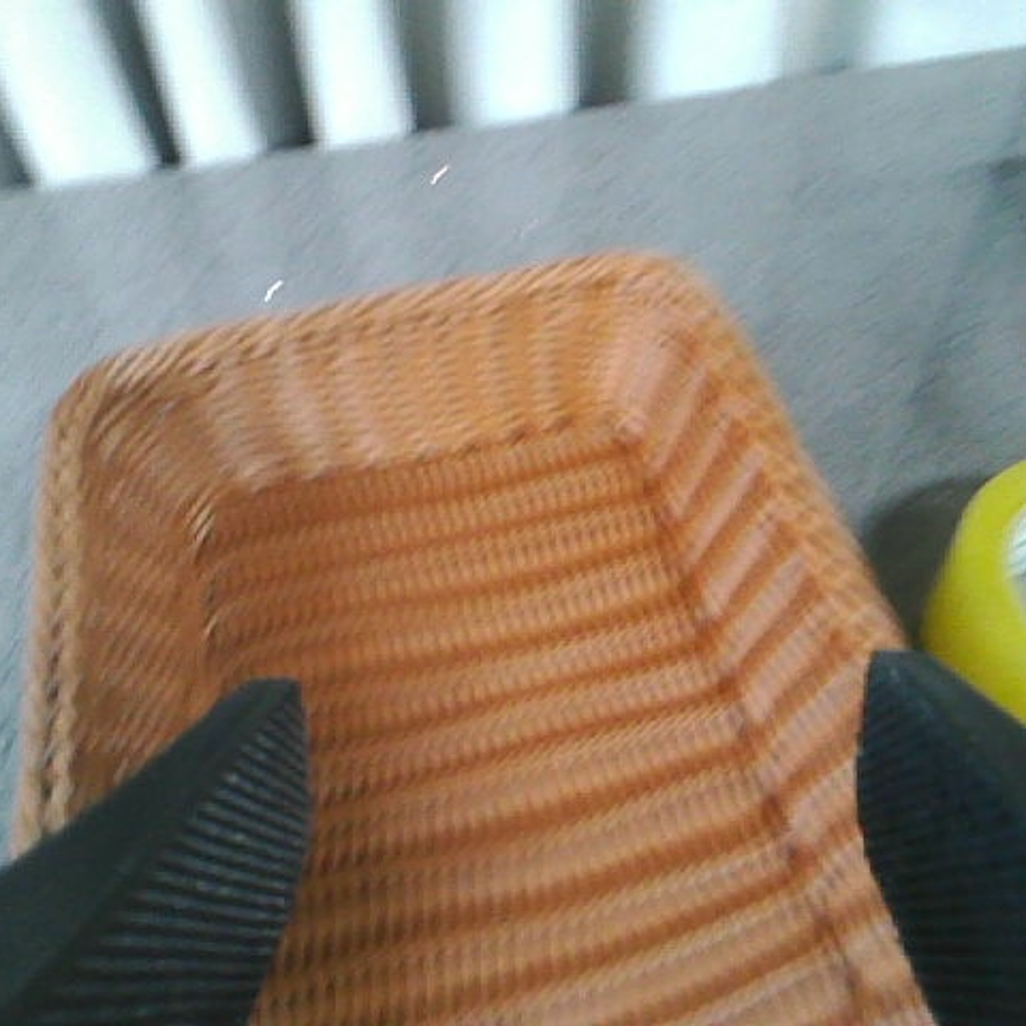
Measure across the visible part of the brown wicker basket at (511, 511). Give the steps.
Physical span: about 25.2 cm
Opposite edges: (32, 643), (895, 639)
Span in pixels = sqrt((895 - 32)^2 + (643 - 639)^2) = 863 px
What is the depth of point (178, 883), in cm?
8.0
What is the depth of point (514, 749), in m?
0.343
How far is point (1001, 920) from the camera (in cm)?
8.3
